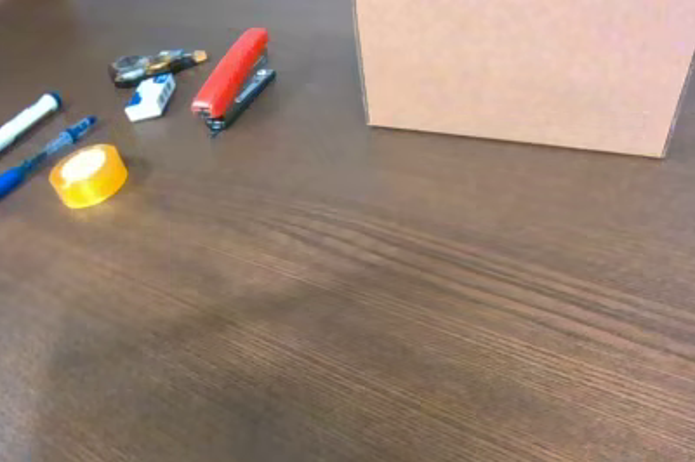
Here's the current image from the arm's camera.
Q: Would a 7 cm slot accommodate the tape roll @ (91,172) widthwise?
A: yes
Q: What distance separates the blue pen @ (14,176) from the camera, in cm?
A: Depth: 47 cm.
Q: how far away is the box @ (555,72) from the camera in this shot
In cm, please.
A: Roughly 32 cm.
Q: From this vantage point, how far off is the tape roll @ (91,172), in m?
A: The depth is 0.42 m.
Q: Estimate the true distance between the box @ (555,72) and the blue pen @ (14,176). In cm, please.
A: 41 cm or so.
